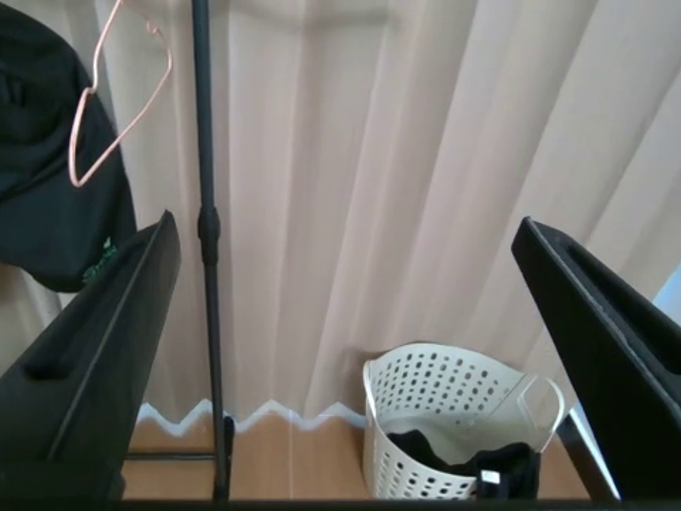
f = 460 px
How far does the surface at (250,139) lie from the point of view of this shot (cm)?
77.6 cm

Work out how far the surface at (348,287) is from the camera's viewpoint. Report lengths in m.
1.023 m

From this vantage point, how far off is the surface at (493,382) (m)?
1.229 m

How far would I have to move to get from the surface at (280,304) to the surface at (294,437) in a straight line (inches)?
17.1 in

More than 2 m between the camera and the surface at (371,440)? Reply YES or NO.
NO

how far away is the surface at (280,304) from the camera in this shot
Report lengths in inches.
43.6 in

